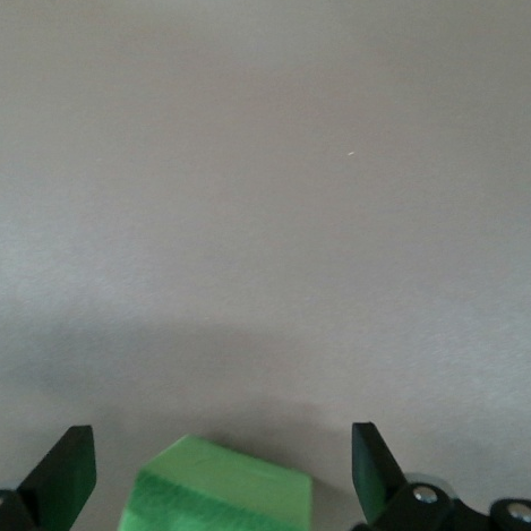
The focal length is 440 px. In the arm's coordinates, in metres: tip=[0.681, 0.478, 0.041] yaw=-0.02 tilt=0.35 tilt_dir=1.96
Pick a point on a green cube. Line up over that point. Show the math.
Green cube: at (217, 489)
Going straight down, the gripper lands at: (242, 416)
Gap right in the image ≈ -0.001 m
Gap up in the image ≈ -0.019 m
Image right, in the arm's axes = (cos(yaw), sin(yaw)) = (cos(-0.02), sin(-0.02)) = (1.000, -0.020)
Image up, in the arm's axes = (-sin(yaw), cos(yaw)) = (0.020, 1.000)
Move = gap right × image right + gap up × image up = -0.001 × (1.000, -0.020) + (-0.019) × (0.020, 1.000) = (-0.001, -0.019) m
New position = tip + move = (0.681, 0.478) + (-0.001, -0.019) = (0.680, 0.459) m
Length of the move = √((-0.001)² + (-0.019)²) = 0.019 m
Lined up before moving (within 0.02 m)? 0.019 < 0.02, so yes
